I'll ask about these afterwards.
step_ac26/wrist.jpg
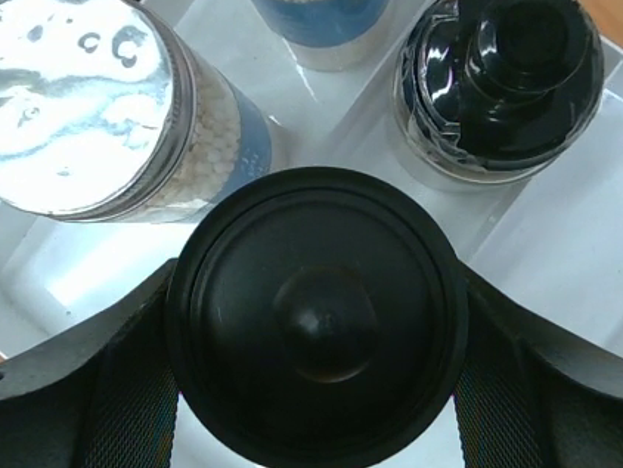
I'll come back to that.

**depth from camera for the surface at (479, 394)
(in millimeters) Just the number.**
115

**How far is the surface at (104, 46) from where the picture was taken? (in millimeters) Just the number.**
130

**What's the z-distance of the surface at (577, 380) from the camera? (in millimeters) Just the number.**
75

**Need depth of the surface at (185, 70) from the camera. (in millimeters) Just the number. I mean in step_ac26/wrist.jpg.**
137

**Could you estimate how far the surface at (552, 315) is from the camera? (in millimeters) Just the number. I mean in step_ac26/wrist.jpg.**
263

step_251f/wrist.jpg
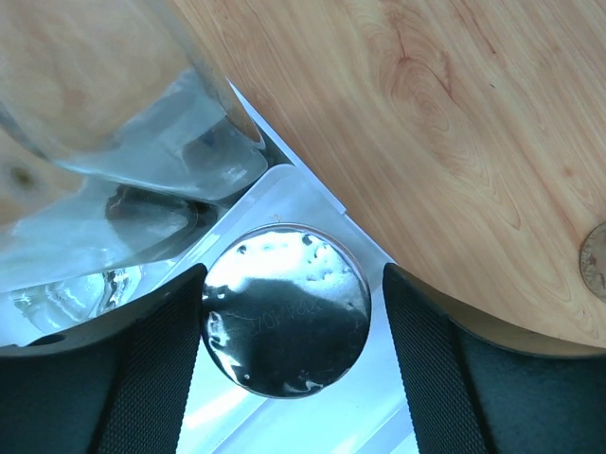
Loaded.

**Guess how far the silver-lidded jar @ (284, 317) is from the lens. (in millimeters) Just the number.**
116

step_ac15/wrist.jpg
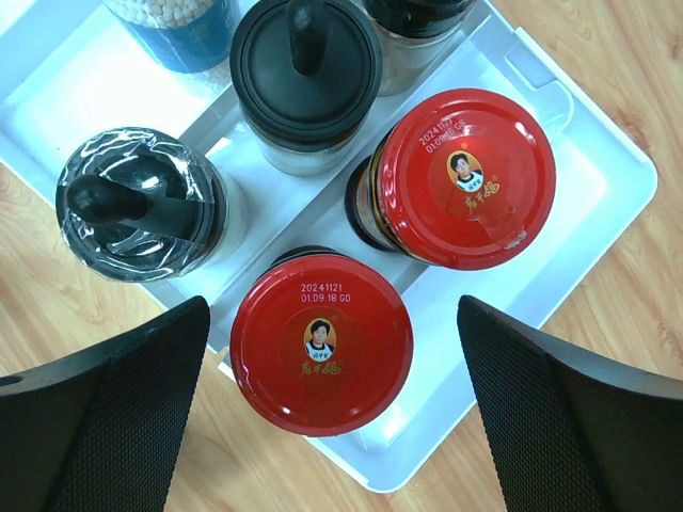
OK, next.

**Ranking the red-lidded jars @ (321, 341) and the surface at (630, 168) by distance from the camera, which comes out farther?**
surface at (630, 168)

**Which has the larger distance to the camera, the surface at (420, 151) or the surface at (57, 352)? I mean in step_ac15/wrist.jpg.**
surface at (57, 352)

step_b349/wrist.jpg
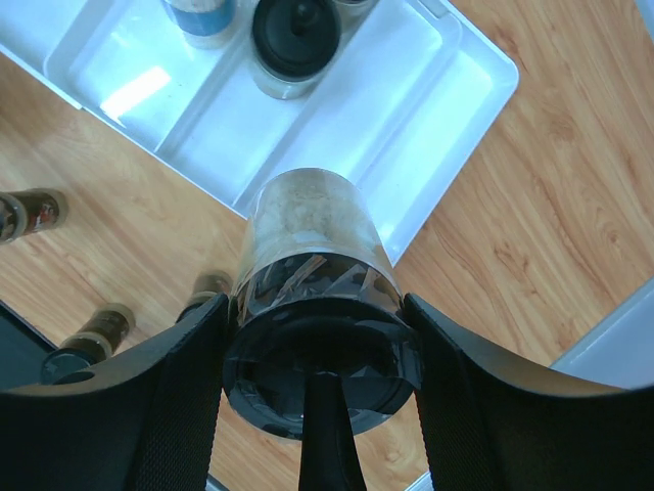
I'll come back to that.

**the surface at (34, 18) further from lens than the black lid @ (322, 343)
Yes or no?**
Yes

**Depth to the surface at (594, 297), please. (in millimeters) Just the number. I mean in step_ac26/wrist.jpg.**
260

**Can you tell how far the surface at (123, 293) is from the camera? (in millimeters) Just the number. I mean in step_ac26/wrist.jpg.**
289

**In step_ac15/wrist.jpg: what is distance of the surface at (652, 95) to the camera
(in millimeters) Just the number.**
299

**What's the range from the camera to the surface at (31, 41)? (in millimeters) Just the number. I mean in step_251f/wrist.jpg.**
72

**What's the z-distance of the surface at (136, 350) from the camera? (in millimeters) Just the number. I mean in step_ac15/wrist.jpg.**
98

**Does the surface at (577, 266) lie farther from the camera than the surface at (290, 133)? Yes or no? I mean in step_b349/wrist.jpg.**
Yes

